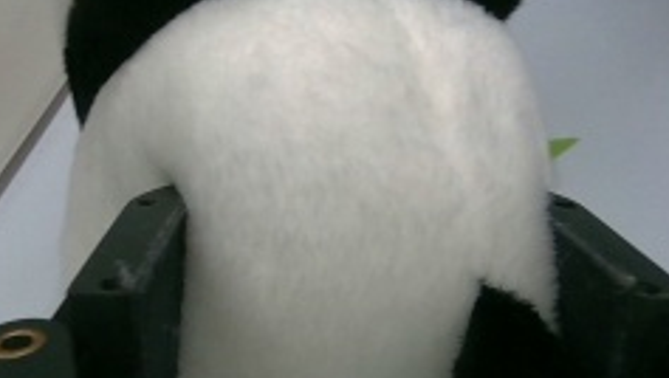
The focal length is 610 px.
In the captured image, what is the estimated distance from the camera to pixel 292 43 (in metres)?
0.106

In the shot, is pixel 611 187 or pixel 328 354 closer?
pixel 328 354

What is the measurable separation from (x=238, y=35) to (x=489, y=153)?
4.9 centimetres

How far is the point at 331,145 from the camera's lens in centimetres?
10.2

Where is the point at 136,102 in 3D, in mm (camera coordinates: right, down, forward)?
(-39, -17, 118)

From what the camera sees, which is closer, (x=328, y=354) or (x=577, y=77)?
(x=328, y=354)

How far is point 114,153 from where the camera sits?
0.115 meters

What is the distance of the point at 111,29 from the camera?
127mm

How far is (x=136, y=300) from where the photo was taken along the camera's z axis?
68mm

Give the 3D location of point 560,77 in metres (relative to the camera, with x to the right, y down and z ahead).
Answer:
(0.094, -0.047, 0.264)

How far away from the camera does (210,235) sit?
92 millimetres

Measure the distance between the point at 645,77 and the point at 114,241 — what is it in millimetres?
240

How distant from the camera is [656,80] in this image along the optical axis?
0.829 feet

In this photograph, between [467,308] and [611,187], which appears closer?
[467,308]

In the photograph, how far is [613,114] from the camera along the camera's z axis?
247 mm

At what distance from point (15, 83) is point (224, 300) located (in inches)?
9.33

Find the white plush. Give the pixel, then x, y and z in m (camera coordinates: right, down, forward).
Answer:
(345, 244), at (0.002, 0.009, 0.101)
